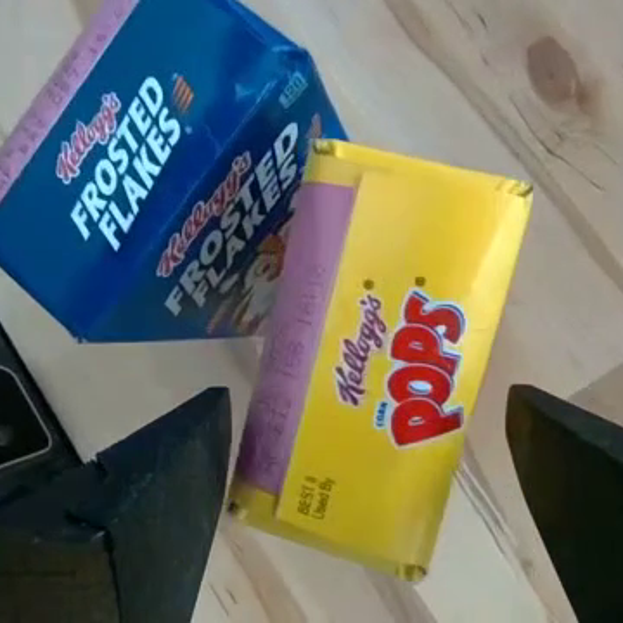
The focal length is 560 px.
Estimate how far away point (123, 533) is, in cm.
6.3
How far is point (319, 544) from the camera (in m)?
0.10
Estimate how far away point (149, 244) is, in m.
0.11
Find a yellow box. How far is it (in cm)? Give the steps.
Pixel: (374, 353)
Edge pixels: (322, 548), (425, 160)
Size in pixels = √((425 - 322)² + (548 - 160)²) = 401 px
Actual size ≈ 6.7 cm
Distance from the camera = focal length × actual size / size in pixels = 560 × 6.7 / 401 = 9.4 cm
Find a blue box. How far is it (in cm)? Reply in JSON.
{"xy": [147, 182], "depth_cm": 10.5}
